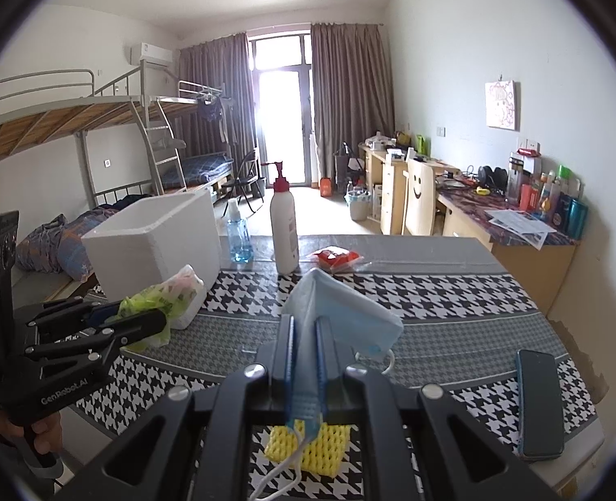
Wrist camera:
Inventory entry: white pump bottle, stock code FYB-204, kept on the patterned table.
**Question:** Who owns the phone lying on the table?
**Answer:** I can't tell from the photo who owns the phone.

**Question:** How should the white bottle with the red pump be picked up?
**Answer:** Grip it around its white body and keep it upright, without pressing on the pump.

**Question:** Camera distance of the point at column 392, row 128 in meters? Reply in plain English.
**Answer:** The distance between the lens and the point at column 392, row 128 is 3.26 meters.

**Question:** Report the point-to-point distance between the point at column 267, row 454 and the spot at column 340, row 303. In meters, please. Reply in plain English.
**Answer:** In the real scene, the point at column 267, row 454 and the spot at column 340, row 303 are separated by 0.15 meters, point to point.

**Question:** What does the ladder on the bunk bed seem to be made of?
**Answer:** Painted metal, by the look of it.

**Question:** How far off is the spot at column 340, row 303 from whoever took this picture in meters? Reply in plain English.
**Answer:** The spot at column 340, row 303 is at a depth of 0.15 meters.

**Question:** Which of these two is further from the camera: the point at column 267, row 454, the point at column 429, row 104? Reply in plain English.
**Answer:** For the point at column 267, row 454 versus the point at column 429, row 104, the deeper object is the point at column 429, row 104.

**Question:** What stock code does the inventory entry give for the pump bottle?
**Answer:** The inventory entry gives the stock code FYB-204.

